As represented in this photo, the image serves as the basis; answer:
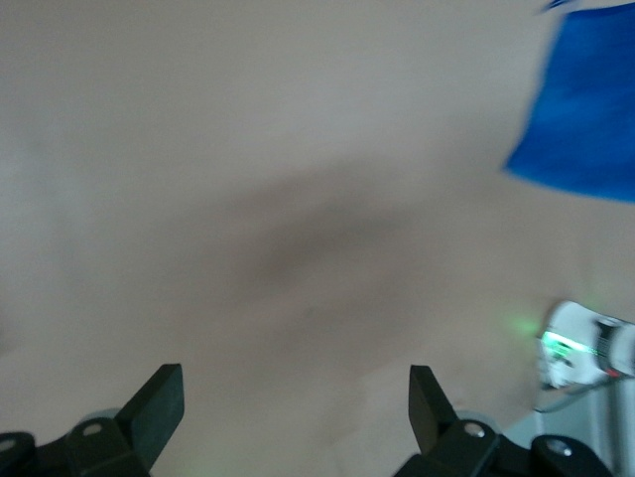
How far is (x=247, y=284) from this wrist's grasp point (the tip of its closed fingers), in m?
0.493

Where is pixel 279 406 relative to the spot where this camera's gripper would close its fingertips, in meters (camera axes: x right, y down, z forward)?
(-0.065, 0.235, 0.530)

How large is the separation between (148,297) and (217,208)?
0.172 metres

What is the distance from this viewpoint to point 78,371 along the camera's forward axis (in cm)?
55.8

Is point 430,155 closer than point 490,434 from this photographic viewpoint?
No

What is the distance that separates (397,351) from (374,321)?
90mm

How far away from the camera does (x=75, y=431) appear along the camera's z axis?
0.105 meters

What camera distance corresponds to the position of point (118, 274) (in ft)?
1.850

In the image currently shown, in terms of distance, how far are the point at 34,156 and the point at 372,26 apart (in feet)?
1.874

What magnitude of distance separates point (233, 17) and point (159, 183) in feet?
0.914

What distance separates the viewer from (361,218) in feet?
2.347

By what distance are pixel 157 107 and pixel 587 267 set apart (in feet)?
3.542

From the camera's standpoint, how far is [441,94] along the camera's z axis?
0.754m

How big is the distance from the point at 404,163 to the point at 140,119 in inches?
18.17

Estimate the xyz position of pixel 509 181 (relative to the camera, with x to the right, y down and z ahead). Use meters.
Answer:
(0.423, -0.137, 0.856)

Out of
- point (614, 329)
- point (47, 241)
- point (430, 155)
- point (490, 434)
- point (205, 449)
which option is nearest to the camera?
point (490, 434)

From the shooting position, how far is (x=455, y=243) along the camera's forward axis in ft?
2.673

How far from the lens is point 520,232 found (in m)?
0.889

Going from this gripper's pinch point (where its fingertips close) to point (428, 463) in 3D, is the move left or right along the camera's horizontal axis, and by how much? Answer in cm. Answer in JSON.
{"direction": "right", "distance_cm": 3.4}

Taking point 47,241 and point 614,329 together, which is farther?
point 614,329

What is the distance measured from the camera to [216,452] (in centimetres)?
65.8

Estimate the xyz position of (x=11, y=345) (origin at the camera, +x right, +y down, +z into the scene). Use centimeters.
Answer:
(-42.3, 14.0, 52.2)

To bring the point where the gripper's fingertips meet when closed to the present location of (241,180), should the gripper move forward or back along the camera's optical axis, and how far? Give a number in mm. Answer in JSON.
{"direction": "forward", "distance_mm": 455}

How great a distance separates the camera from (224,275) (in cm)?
62.7

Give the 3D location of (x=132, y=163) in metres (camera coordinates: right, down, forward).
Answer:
(-0.273, -0.115, 0.554)

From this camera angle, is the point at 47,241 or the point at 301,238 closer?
the point at 47,241

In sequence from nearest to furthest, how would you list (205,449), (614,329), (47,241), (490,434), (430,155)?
1. (490,434)
2. (47,241)
3. (205,449)
4. (430,155)
5. (614,329)
